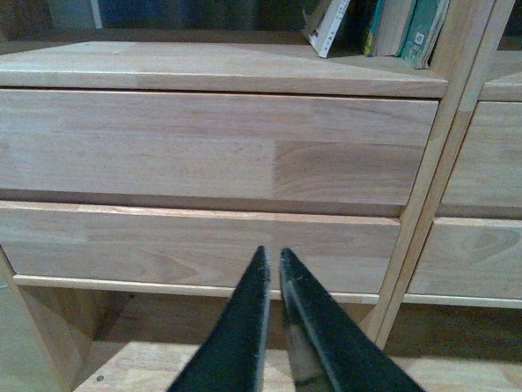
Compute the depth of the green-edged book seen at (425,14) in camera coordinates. 38.1 cm
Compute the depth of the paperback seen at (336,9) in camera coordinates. 41.0 cm
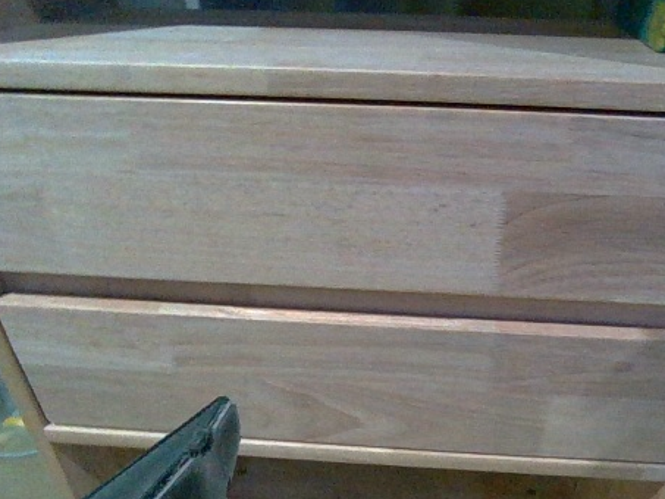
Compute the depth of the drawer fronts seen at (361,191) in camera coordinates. 38.5 cm
